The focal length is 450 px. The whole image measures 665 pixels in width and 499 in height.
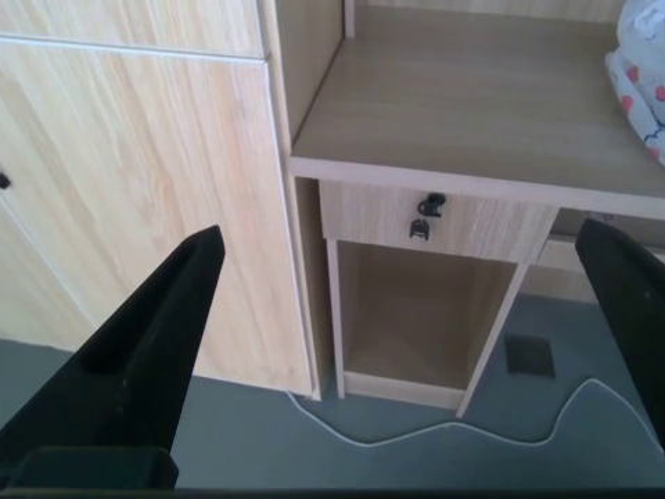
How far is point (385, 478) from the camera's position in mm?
943

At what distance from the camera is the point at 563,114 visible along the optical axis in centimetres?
58.8

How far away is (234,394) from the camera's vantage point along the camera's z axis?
3.505 ft

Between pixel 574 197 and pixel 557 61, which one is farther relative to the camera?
pixel 557 61

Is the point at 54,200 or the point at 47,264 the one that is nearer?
the point at 54,200

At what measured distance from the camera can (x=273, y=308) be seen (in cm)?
76.7

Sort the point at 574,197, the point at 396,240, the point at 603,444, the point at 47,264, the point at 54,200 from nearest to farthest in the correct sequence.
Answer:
the point at 574,197 < the point at 396,240 < the point at 54,200 < the point at 47,264 < the point at 603,444

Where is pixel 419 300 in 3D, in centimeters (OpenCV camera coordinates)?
(20.9, 12.3, 107.8)

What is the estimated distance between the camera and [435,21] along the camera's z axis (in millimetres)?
773

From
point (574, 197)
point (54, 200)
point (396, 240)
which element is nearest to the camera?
point (574, 197)

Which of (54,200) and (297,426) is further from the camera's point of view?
(297,426)

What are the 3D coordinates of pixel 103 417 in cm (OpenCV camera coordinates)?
(-3.7, 2.8, 7.5)

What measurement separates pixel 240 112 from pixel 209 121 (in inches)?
1.63

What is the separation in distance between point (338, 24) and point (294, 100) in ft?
0.81

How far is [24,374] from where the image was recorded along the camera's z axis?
3.645ft

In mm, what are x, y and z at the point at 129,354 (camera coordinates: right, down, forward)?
(-39, 20, 90)

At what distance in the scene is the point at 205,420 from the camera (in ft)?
3.39

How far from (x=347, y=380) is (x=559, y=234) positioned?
1.942 feet

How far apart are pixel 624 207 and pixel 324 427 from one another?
0.77m

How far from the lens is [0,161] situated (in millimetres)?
638

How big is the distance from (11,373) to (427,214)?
1094 millimetres

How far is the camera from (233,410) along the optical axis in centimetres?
104.5

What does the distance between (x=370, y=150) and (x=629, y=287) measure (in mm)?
459
